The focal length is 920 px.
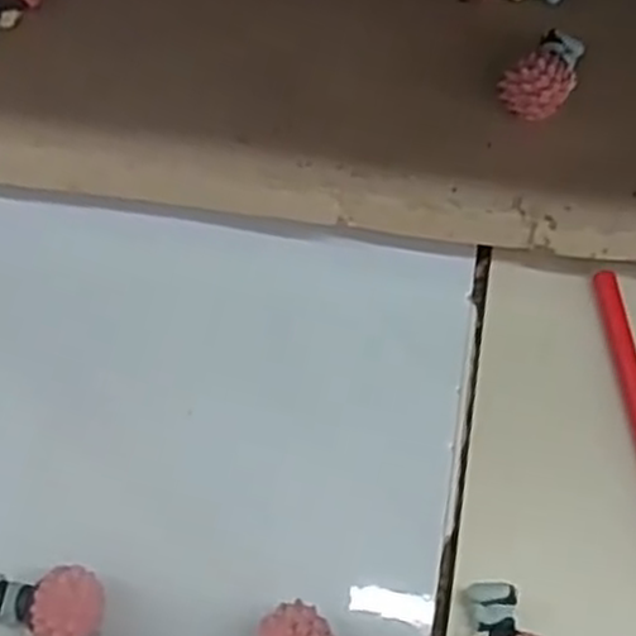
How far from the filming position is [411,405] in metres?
0.26

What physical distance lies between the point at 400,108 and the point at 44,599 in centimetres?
16.8

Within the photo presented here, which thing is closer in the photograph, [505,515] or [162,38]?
[505,515]

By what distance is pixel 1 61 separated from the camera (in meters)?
0.28

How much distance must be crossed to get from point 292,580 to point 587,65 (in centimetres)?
17.5

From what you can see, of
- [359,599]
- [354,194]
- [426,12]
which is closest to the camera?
[359,599]

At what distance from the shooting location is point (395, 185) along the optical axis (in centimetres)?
26.6

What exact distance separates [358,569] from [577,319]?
0.09 m

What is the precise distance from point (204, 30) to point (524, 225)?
116mm

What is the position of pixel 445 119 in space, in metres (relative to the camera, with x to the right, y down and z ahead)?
(0.038, -0.059, 0.275)

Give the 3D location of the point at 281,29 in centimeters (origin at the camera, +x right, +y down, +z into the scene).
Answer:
(-1.1, -9.0, 28.8)

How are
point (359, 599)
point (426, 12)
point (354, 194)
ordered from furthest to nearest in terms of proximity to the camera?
1. point (426, 12)
2. point (354, 194)
3. point (359, 599)

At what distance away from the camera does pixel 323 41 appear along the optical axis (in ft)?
0.94

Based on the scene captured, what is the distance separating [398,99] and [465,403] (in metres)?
0.09

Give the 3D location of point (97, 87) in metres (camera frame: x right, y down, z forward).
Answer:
(-0.066, -0.069, 0.279)

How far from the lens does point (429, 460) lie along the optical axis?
254 millimetres

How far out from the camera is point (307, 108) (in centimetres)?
27.6

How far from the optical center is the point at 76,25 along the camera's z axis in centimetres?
28.7

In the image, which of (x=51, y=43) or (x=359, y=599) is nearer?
(x=359, y=599)

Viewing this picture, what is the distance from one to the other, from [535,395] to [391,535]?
2.21 inches

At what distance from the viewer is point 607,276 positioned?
0.880ft

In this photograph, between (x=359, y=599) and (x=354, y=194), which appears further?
(x=354, y=194)

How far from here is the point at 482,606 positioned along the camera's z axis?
0.23 metres
